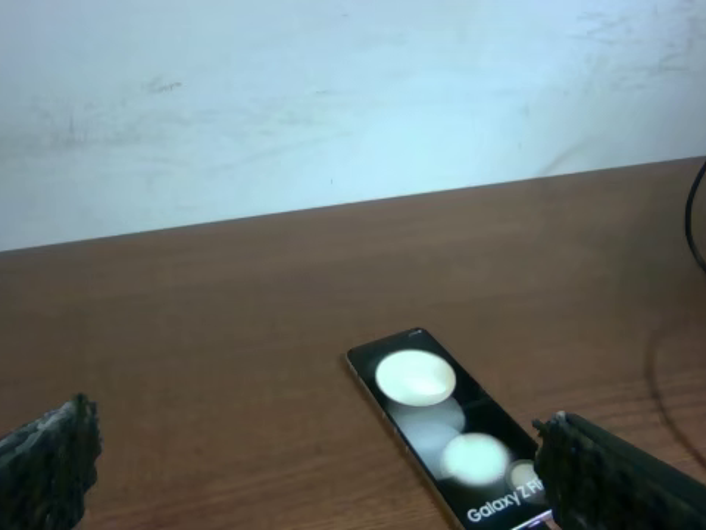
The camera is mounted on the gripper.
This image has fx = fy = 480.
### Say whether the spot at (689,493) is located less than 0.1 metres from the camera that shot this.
Yep

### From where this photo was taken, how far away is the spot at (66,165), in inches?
20.9 inches

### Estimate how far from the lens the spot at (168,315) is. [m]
0.430 metres

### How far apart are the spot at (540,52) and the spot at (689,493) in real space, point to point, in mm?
647 millimetres

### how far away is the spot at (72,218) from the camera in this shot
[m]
0.558 metres

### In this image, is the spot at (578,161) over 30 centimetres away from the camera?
Yep

